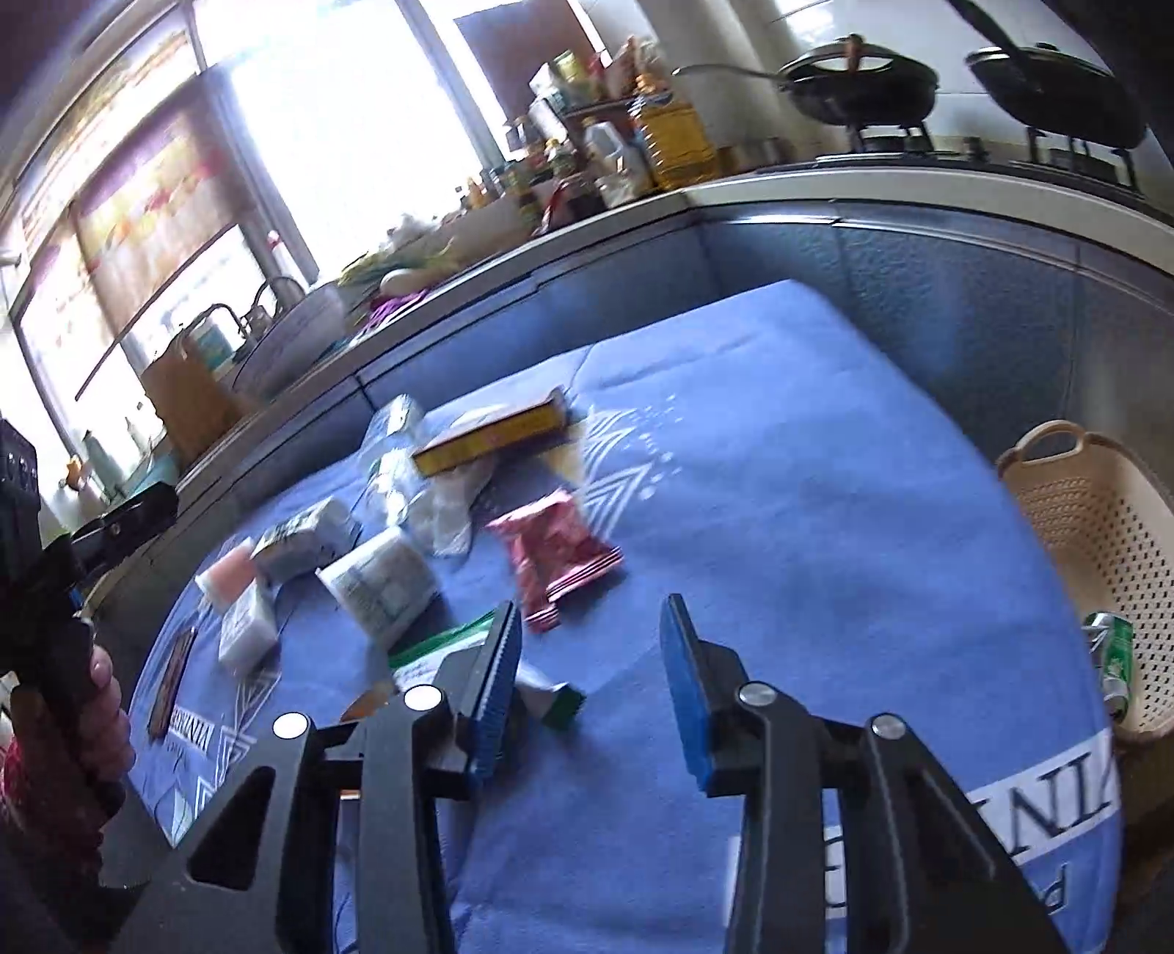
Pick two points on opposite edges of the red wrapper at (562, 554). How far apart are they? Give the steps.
True size: about 4.8 cm
Edge pixels: (517, 576), (599, 538)
Apparent size = sqrt((599 - 517)^2 + (576 - 538)^2) = 90 px
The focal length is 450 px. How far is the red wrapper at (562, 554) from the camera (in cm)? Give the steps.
Distance from the camera = focal length * true size / apparent size = 450 * 4.8 / 90 = 24.0 cm
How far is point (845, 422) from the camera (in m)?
0.216
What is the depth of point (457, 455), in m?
0.322
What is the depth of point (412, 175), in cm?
105.5
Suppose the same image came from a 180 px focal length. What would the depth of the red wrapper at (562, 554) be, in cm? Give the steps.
Distance from the camera = focal length * true size / apparent size = 180 * 4.8 / 90 = 9.6 cm
